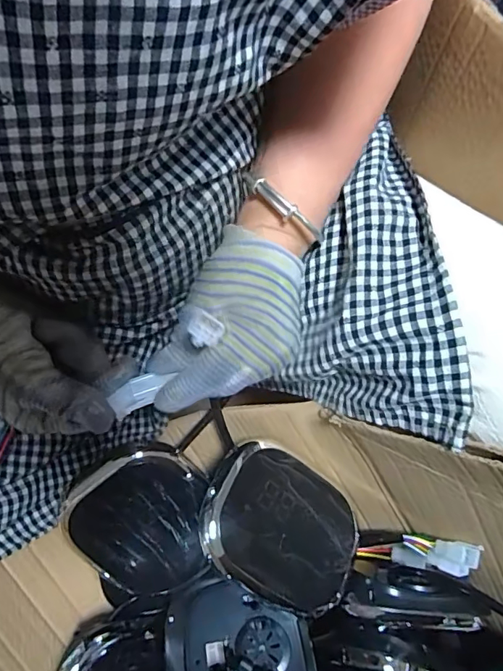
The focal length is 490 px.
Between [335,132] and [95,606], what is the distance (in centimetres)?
46.5

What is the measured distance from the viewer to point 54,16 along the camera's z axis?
6.62 inches

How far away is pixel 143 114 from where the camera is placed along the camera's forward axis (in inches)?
8.31

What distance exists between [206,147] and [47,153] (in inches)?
4.39

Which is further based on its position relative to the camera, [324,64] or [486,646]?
[486,646]

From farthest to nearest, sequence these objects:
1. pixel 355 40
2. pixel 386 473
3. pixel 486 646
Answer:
1. pixel 486 646
2. pixel 386 473
3. pixel 355 40

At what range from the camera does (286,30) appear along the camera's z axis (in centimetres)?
23.5

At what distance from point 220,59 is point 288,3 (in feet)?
0.14

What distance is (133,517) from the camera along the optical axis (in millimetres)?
381

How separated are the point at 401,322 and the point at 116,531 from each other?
27.2cm

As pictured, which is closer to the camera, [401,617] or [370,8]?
[370,8]

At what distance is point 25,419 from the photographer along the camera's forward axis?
0.966 feet

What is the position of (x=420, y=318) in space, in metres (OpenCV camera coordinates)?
(0.095, -0.009, 0.282)

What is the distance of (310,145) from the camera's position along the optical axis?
0.32 meters

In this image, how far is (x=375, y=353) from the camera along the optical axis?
308mm

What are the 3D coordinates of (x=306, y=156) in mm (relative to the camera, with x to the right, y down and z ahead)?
(35, -114, 319)

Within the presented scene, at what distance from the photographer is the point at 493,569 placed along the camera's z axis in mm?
393

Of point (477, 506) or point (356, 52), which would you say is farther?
point (477, 506)

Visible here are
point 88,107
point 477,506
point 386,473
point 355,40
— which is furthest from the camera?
point 386,473

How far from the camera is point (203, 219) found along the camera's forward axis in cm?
30.7

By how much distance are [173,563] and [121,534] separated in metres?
0.06

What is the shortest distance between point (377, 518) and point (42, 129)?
414 mm

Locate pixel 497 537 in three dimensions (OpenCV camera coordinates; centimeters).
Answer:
(17.6, 14.5, 35.4)
